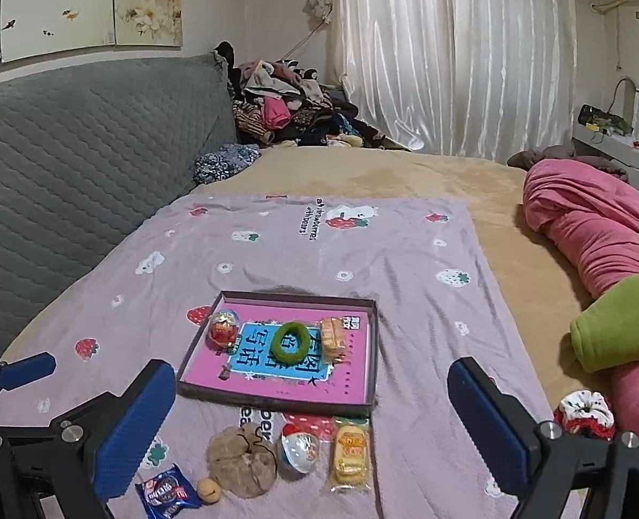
quick q: the shallow dark tray at <194, 364> farther from cam than the yellow wrapped cake at <350, 450>? Answer yes or no.
Yes
Find the real distance, not the image one, between the point at <299, 207> and the yellow wrapped cake at <350, 450>.
30.2 inches
Give me the depth of the green scrunchie at <291, 341>.
22.0 inches
Calculate the distance from the small round nut at <208, 490> to the plastic egg toy at <298, 447>.
5.0 inches
What's the difference between how far the red egg toy at <223, 329> is and how far the small round nut at <208, 490> is from the camera?
9.0 inches
